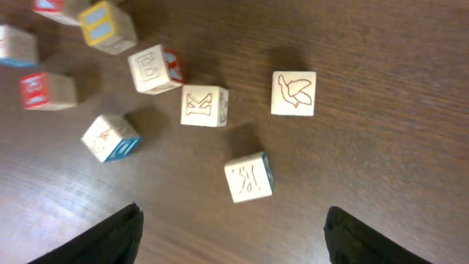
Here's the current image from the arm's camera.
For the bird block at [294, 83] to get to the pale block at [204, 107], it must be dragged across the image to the left.
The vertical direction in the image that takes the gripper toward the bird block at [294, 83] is up.
